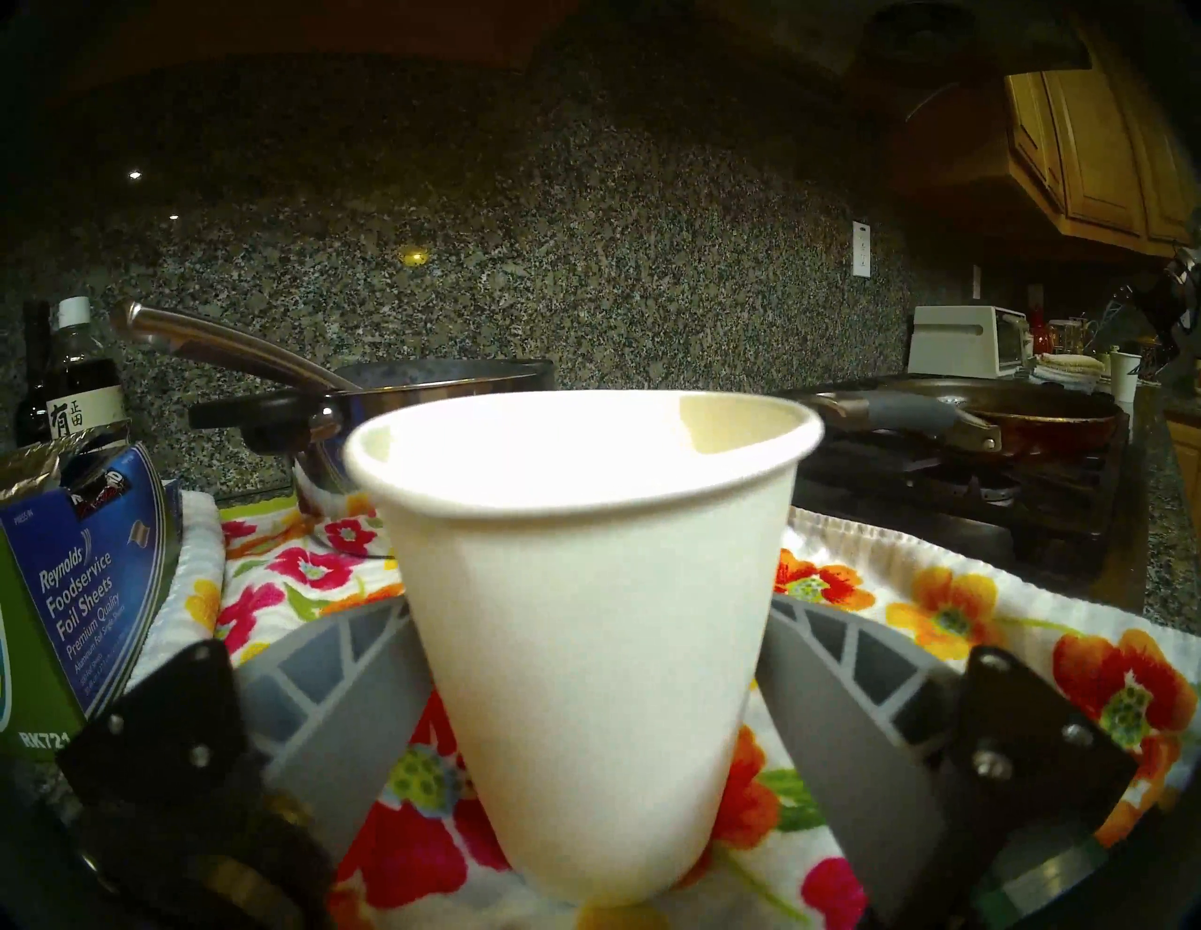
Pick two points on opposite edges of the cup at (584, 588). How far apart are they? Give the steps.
Physical size ≈ 12.4 cm
Edges: (584, 391), (584, 903)
Apparent size = 903 - 391 = 512 px
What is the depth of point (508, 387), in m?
0.274
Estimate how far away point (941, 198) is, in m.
0.935
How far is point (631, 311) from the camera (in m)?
0.628
